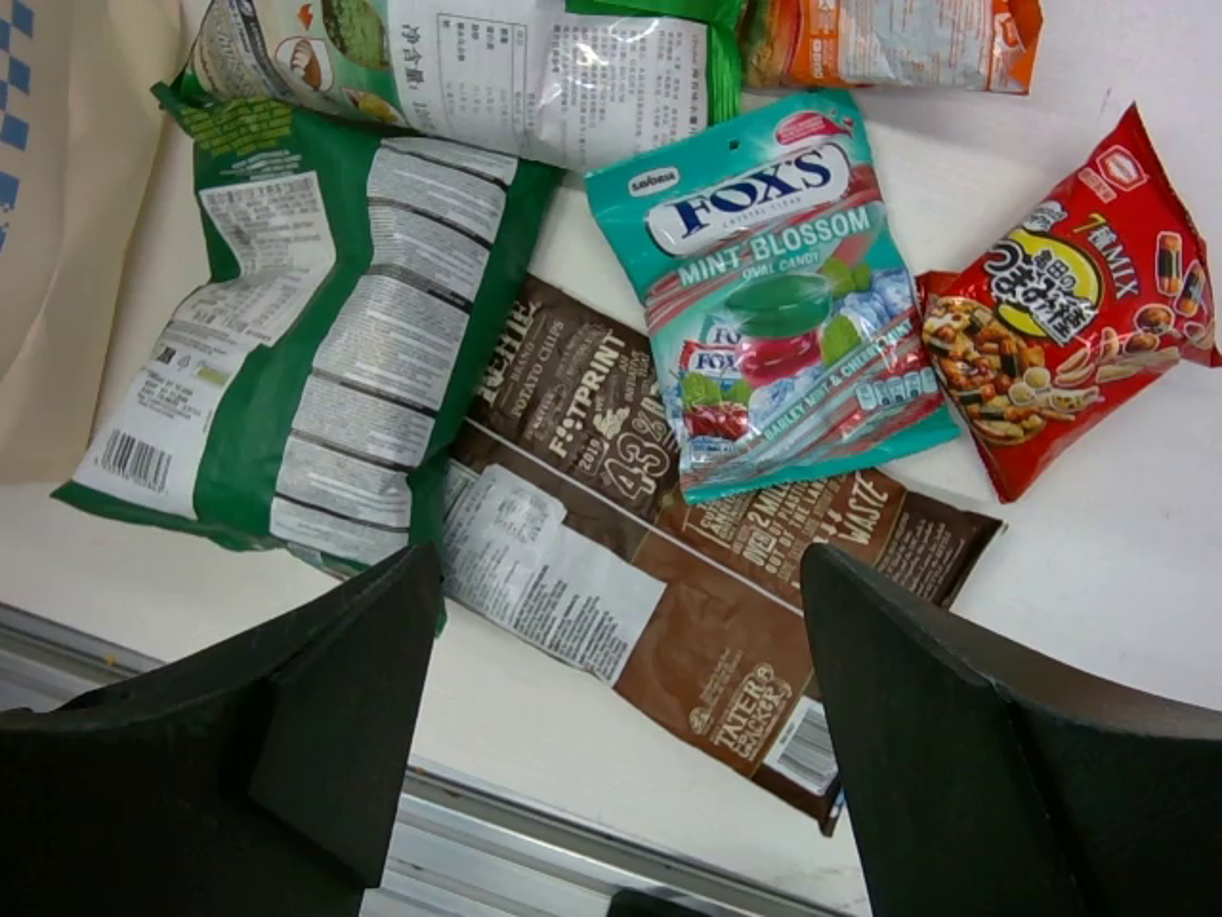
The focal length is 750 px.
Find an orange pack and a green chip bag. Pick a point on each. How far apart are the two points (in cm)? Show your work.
Orange pack: at (898, 39), depth ≈ 31.1 cm
Green chip bag: at (314, 325), depth ≈ 32.6 cm
Offset in the image plane ≈ 27.6 cm
Depth offset = 32.6 − 31.1 = 1.5 cm
Distance = √(offset in the image plane² + depth offset²) = √(27.6² + 1.5²) = 27.6 cm
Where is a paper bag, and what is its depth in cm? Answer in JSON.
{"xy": [48, 249], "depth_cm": 33.8}
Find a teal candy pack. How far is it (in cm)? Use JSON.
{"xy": [783, 289], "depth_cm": 34.2}
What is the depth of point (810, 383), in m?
0.346
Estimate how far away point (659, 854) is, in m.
0.406
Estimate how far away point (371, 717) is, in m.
0.109
